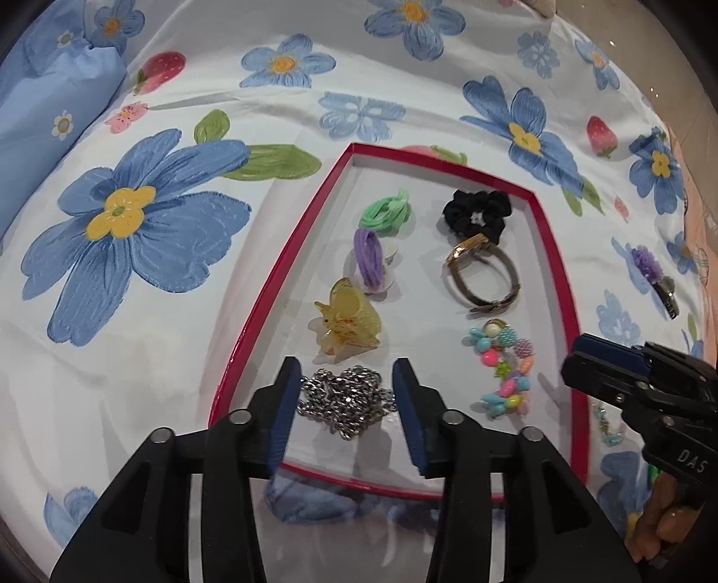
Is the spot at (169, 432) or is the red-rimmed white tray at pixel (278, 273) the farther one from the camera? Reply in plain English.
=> Between the spot at (169, 432) and the red-rimmed white tray at pixel (278, 273), the more distant from the lens is the red-rimmed white tray at pixel (278, 273).
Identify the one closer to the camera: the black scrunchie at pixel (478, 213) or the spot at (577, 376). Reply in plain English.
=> Looking at the black scrunchie at pixel (478, 213) and the spot at (577, 376), the camera sits closer to the spot at (577, 376).
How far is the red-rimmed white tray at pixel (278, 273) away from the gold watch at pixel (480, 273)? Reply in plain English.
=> distance from the red-rimmed white tray at pixel (278, 273) to the gold watch at pixel (480, 273) is roughly 6.0in
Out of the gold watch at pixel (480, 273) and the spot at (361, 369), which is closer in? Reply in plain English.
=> From the camera's viewpoint, the closer of the gold watch at pixel (480, 273) and the spot at (361, 369) is the spot at (361, 369).
